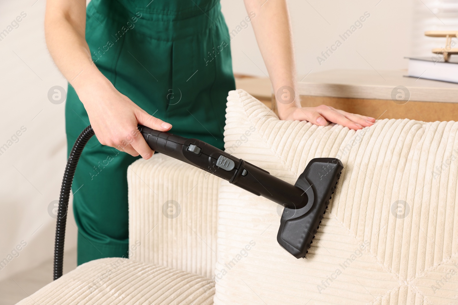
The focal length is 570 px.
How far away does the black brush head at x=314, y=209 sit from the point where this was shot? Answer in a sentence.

The camera is separated from the black brush head at x=314, y=209 by 0.95 m.

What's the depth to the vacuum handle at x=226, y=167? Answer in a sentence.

Measured from the camera, the vacuum handle at x=226, y=167 is 0.94 m away.

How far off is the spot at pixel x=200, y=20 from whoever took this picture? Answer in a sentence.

In this image, the depth of the spot at pixel x=200, y=20 is roughly 1.37 m.

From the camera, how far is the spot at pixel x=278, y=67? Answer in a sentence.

The photo places the spot at pixel x=278, y=67 at a depth of 1.27 m.

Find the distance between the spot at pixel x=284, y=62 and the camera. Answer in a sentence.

Along the camera's viewing axis, the spot at pixel x=284, y=62 is 1.27 m out.

